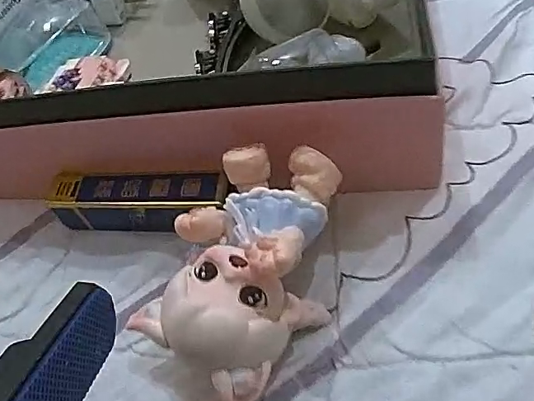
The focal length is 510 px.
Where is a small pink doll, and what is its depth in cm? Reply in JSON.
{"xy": [230, 315], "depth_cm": 13.0}
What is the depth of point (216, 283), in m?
0.137
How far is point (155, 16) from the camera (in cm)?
28.3
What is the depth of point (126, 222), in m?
0.186
